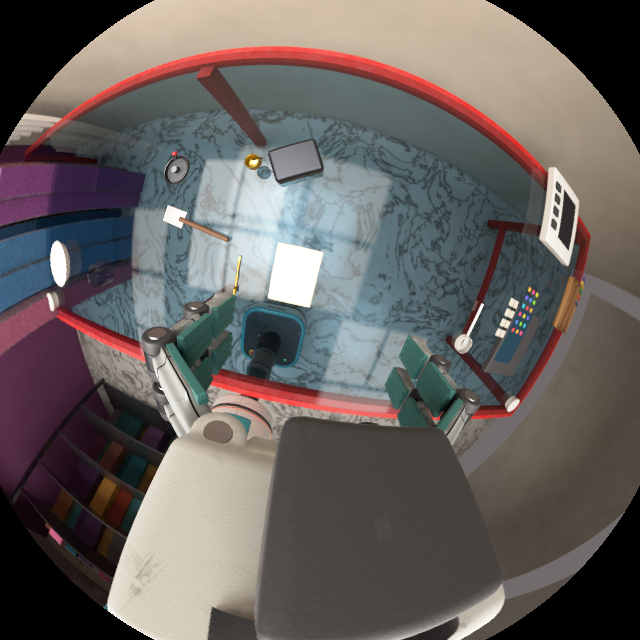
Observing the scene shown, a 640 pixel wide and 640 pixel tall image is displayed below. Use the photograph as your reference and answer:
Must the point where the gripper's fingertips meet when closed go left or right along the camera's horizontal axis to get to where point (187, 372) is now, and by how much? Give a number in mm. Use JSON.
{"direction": "left", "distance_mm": 42}

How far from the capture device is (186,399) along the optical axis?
0.055m

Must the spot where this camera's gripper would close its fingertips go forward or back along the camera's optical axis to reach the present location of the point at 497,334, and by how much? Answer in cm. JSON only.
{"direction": "forward", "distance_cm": 50.9}

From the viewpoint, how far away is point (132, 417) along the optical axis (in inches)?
89.89

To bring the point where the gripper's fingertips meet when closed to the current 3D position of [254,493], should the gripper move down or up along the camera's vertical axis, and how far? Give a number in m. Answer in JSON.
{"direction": "down", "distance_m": 0.017}

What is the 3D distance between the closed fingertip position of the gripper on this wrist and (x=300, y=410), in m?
2.191

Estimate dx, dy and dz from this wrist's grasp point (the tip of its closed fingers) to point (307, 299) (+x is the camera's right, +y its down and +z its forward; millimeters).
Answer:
(-35, -78, 491)

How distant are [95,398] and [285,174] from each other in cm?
455.7

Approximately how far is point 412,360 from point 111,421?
13.711ft

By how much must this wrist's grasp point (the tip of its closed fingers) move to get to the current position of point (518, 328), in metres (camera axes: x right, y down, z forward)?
(0.851, 0.018, 0.506)

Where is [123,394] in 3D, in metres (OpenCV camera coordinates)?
(-2.857, 1.083, 2.107)

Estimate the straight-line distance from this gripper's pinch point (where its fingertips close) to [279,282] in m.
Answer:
0.499

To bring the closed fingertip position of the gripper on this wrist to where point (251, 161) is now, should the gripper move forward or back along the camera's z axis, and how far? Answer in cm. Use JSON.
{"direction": "forward", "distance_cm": 29.0}

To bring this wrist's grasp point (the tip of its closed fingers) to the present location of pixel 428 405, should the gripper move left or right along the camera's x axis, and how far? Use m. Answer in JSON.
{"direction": "right", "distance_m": 0.062}

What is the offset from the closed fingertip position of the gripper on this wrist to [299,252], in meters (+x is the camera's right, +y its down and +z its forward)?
(-0.055, -0.206, 0.434)

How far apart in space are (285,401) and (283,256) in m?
0.557

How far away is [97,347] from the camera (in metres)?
1.856

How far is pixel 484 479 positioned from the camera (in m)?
2.877

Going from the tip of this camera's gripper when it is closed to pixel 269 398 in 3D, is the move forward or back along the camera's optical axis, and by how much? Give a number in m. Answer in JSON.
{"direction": "forward", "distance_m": 0.667}

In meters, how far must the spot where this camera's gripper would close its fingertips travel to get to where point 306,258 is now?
0.482
